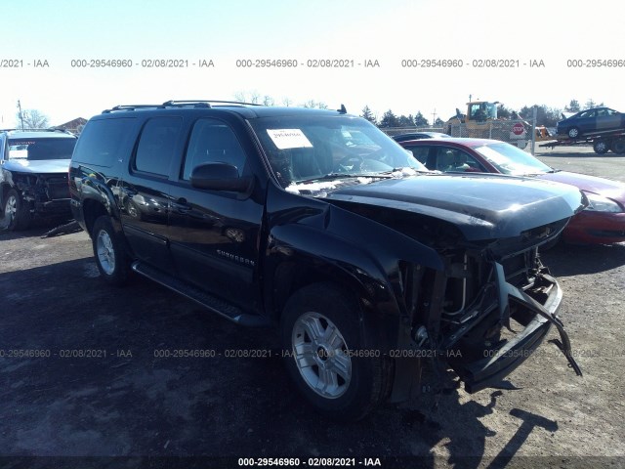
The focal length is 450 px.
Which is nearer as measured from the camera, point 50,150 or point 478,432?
point 478,432

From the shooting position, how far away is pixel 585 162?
2061cm

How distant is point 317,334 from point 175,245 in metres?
1.89

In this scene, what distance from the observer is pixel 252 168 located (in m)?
3.38

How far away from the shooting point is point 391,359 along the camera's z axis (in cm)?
266

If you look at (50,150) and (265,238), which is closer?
(265,238)

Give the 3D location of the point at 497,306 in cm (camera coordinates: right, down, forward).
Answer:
(106, 41, 260)

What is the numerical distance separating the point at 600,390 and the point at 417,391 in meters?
1.56

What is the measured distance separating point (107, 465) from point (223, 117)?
2.61 metres

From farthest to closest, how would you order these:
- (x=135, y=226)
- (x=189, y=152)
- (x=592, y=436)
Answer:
(x=135, y=226), (x=189, y=152), (x=592, y=436)

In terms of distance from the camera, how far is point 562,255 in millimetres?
6312

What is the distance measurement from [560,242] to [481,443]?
15.3ft

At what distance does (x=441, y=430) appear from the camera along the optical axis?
2.87 m

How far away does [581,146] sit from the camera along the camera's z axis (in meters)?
29.1

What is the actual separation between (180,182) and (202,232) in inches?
22.8

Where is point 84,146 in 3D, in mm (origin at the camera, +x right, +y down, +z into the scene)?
(-2996, -1161, 5977)

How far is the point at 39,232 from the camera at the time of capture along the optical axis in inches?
361

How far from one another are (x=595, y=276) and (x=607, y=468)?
354 cm

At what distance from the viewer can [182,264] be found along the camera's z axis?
427cm

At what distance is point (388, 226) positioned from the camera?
8.66 feet

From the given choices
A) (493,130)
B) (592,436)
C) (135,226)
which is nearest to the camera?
(592,436)

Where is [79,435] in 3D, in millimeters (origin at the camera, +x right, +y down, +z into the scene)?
(-1480, 1275, 2891)
